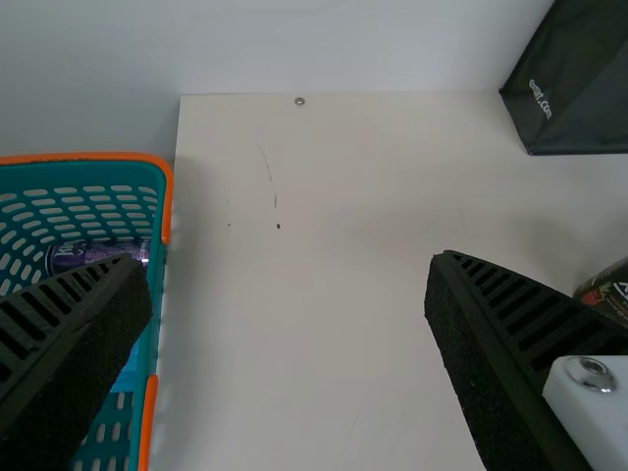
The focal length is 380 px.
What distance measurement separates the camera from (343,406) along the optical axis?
0.366 metres

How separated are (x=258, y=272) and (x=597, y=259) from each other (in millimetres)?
406

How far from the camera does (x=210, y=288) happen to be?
41.4 centimetres

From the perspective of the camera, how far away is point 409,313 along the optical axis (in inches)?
16.30

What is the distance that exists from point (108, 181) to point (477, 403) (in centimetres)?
48.3

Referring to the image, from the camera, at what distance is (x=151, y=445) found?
341 millimetres

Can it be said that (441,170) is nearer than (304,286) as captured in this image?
No

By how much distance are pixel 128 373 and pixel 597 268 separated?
1.751 feet

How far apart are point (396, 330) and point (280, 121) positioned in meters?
0.318

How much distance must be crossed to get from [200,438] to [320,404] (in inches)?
4.47

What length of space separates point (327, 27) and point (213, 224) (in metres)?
0.282

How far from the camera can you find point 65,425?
7.5cm

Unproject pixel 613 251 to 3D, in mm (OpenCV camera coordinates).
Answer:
(368, 27, 466)

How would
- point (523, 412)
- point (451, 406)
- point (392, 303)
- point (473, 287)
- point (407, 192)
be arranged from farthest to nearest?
point (407, 192) → point (392, 303) → point (451, 406) → point (473, 287) → point (523, 412)

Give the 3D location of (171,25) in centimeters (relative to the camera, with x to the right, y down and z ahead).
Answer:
(-17.1, -24.4, 45.3)

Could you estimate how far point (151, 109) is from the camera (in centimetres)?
56.0

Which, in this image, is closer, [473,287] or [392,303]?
[473,287]

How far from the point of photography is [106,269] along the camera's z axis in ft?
0.345

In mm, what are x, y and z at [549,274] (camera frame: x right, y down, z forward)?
(277, 53, 446)

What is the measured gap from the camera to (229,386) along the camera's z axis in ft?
1.211

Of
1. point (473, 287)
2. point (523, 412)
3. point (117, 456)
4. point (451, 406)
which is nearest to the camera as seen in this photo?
point (523, 412)

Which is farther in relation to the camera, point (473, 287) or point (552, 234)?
point (552, 234)

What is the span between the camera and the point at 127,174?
17.67 inches
